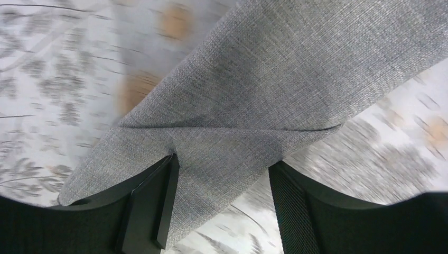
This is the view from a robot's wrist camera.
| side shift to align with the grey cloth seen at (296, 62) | 4.0cm to the right |
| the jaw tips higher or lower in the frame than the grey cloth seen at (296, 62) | lower |
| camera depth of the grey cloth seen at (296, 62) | 12.2cm |
